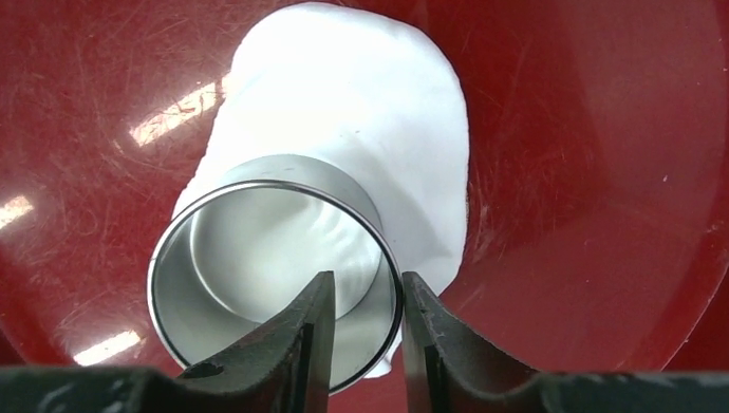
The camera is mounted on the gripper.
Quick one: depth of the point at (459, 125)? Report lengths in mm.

Roughly 143 millimetres

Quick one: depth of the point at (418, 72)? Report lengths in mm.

Roughly 135 millimetres

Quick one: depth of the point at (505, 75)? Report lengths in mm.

Roughly 146 millimetres

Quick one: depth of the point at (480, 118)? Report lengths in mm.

Roughly 150 millimetres

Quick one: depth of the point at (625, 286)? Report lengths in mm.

Roughly 172 millimetres

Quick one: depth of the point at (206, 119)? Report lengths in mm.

Roughly 149 millimetres

